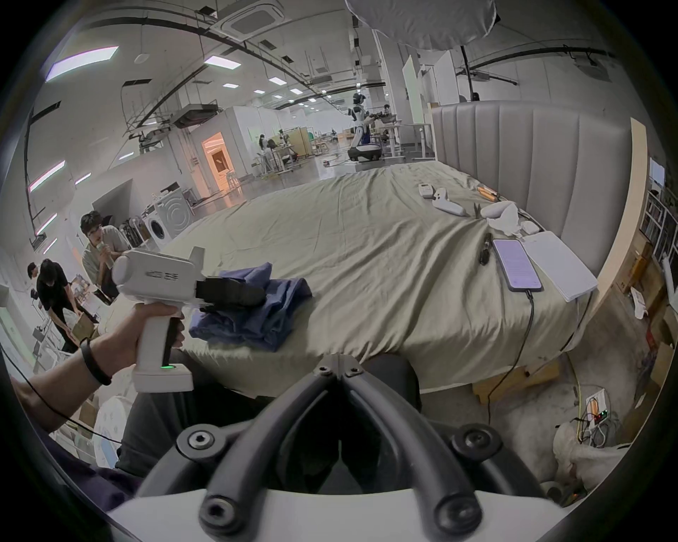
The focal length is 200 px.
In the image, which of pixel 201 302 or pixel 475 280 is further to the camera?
pixel 475 280

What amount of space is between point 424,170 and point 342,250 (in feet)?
2.510

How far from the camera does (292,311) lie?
1.182 ft

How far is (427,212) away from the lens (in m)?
0.550

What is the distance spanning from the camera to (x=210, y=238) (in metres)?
0.837

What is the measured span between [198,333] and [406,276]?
429 mm

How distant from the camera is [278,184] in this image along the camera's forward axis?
426.6 cm

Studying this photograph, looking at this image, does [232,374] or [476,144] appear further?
[476,144]

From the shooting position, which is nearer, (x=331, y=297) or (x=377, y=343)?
(x=377, y=343)

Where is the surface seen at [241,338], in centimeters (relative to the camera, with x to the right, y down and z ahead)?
(-17.6, 12.0, 32.2)

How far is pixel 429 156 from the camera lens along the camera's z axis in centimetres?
329.9

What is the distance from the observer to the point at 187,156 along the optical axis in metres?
5.322

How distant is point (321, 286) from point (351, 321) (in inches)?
4.45

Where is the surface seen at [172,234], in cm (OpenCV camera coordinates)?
(-239.6, -53.3, 221.2)

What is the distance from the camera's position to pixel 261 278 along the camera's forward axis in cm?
37.5

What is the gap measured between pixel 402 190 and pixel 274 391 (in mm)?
768

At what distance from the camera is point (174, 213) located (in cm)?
221.0

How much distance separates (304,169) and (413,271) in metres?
5.481

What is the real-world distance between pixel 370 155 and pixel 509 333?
4.223m

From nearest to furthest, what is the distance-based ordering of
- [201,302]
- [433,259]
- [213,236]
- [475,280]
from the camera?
[201,302] < [475,280] < [433,259] < [213,236]

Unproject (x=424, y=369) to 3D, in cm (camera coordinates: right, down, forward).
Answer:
(14.0, 16.1, 28.5)

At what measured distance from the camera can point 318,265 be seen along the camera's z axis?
46.1 cm

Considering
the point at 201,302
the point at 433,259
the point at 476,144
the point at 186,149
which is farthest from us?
the point at 186,149
